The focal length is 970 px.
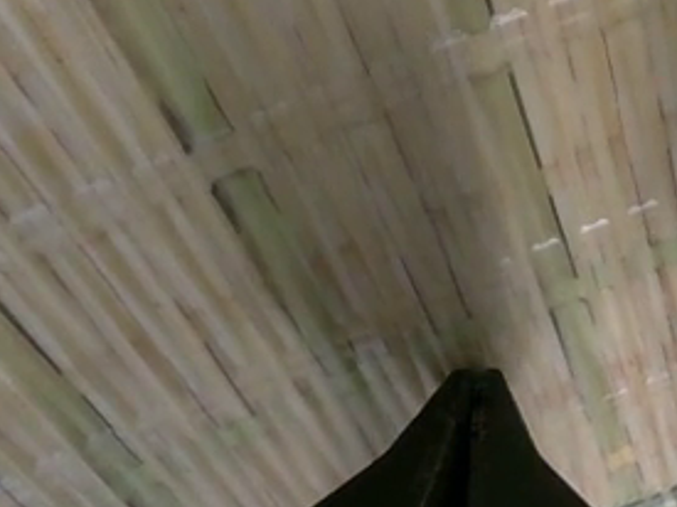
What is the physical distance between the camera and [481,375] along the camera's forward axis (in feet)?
0.457

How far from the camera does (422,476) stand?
3.91 inches

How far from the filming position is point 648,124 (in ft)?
0.408

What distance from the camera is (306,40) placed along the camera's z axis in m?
0.115

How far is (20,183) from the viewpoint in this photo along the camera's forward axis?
0.121 metres

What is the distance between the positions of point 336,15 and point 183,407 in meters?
0.060

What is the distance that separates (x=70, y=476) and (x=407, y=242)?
0.059 m

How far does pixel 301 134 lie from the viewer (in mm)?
121

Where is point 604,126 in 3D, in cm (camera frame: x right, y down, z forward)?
(3.5, -1.7, 12.4)

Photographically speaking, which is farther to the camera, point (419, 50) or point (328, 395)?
point (328, 395)

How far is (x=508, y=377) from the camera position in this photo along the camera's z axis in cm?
14.7

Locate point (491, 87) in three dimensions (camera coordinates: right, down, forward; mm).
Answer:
(19, -21, 120)

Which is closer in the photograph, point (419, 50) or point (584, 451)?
point (419, 50)

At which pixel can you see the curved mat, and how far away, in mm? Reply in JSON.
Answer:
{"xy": [321, 52], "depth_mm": 115}

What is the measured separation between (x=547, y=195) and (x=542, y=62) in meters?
0.019

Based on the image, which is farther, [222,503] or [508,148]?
[222,503]

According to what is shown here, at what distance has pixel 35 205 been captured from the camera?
0.402ft
